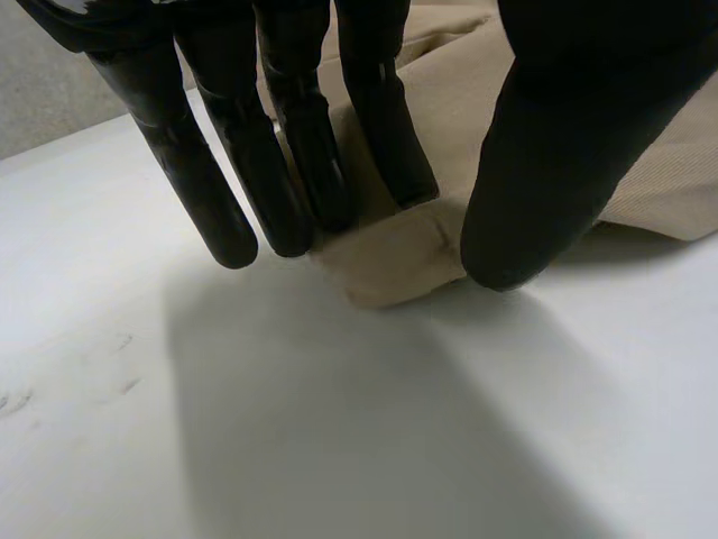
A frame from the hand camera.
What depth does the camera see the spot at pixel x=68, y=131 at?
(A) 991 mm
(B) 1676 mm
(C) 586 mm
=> (C)
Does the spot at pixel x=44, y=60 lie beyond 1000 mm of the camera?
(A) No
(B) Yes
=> (A)
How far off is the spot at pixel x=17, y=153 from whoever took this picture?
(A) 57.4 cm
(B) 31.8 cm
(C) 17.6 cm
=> (A)
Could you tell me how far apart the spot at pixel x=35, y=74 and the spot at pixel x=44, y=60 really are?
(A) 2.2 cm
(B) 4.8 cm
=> (A)
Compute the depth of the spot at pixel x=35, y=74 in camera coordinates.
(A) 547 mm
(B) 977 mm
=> (A)
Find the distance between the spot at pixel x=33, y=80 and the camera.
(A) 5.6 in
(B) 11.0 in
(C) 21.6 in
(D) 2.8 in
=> (C)
